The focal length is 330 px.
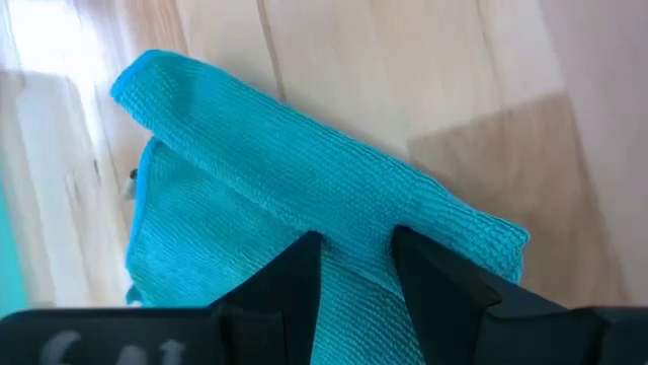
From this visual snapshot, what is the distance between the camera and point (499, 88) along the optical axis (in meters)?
0.08

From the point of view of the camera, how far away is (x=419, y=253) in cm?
8.5

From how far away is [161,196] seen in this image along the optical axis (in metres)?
0.13

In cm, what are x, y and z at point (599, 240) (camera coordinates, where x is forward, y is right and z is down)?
(7.7, 6.5, 1.3)

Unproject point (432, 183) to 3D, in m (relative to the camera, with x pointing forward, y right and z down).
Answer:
(0.089, 0.029, -0.001)

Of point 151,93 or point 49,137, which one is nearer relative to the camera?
point 151,93

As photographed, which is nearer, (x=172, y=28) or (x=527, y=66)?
(x=527, y=66)

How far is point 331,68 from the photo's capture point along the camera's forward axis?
102mm

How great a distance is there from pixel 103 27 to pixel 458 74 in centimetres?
15.4

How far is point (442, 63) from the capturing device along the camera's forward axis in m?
0.09

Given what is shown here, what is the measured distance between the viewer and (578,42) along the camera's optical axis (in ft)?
0.24

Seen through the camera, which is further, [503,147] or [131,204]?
[131,204]

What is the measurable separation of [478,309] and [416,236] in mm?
37

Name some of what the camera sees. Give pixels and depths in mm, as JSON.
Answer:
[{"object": "teal towel", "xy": [305, 193], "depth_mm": 103}]

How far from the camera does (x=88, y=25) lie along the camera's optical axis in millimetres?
150

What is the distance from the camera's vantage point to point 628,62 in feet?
0.23

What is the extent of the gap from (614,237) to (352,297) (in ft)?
0.23

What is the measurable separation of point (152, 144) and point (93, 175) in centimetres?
6.9
